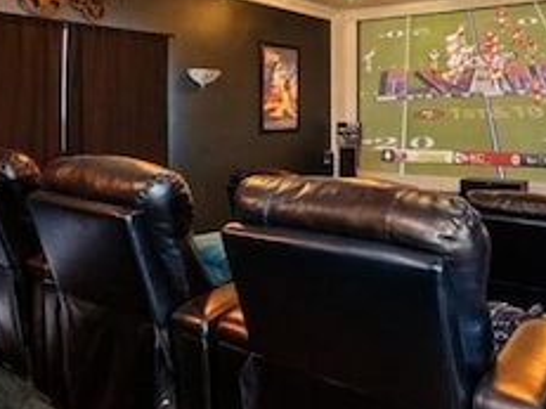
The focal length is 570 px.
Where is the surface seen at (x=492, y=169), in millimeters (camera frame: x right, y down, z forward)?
(2244, -403, 5726)

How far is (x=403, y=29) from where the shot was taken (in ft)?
20.1

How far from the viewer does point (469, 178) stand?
19.2 feet

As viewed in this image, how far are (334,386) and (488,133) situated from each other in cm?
485

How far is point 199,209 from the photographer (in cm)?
523

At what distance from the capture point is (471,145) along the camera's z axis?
582 centimetres

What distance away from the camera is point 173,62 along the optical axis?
4818mm

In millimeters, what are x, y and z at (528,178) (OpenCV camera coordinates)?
(2508, -296, 5512)

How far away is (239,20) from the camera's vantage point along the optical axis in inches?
212

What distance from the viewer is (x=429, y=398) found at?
50.8 inches

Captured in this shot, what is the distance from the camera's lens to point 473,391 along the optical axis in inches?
50.7

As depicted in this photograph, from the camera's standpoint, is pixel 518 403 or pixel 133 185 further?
pixel 133 185

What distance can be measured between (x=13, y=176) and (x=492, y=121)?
469cm

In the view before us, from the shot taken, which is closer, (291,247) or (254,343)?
(291,247)

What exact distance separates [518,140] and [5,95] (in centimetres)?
452

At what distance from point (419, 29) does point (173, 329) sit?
16.9 ft

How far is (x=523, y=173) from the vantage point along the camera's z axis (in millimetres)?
5529

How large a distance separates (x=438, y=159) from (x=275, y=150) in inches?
69.5

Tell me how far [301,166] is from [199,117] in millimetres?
1633

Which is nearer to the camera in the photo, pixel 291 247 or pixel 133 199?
pixel 291 247

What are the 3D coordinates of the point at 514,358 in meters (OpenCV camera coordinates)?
(0.56, 0.33, 1.37)
